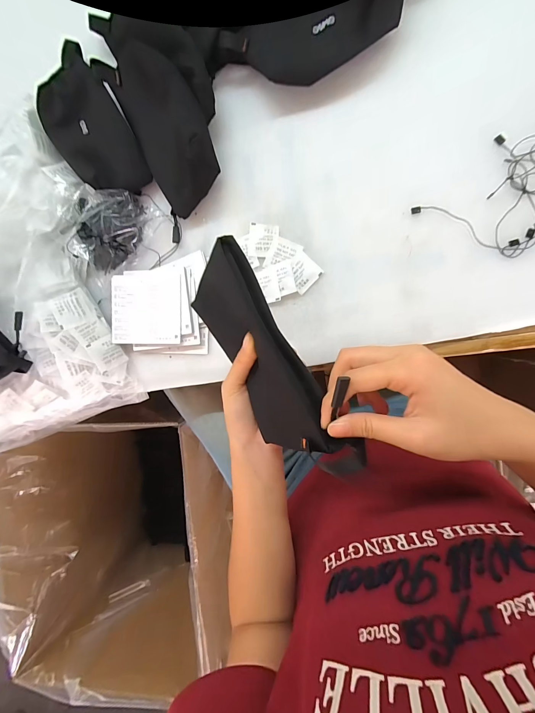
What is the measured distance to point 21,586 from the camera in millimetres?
701

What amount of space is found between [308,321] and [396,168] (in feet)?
0.699

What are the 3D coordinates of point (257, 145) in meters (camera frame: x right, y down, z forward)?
(-0.014, -0.278, 0.392)

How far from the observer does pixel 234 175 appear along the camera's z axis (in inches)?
15.68

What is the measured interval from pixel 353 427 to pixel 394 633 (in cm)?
13.1

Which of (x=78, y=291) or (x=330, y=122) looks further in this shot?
(x=78, y=291)

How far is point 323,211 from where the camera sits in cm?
37.8

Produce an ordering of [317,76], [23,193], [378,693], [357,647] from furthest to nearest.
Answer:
[23,193] → [317,76] → [357,647] → [378,693]

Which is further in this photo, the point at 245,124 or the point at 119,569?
the point at 119,569

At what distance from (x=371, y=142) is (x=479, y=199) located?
5.70 inches

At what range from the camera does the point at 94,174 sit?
0.388m

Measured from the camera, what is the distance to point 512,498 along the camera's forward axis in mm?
261

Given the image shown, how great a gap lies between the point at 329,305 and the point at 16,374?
0.417 m

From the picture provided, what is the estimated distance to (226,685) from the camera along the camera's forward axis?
0.233 meters

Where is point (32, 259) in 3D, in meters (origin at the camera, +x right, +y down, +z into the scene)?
(-0.311, -0.128, 0.393)

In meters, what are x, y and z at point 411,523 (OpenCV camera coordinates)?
(0.129, 0.149, 0.266)

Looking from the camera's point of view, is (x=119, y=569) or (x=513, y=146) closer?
(x=513, y=146)

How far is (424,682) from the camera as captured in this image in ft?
0.553

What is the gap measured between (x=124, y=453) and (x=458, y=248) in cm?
110.6

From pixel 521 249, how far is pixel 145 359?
1.600 feet

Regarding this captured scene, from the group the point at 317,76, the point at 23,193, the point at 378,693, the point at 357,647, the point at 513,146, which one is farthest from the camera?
the point at 23,193

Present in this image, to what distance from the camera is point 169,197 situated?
39.5 cm

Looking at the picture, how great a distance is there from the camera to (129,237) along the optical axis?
0.416 meters
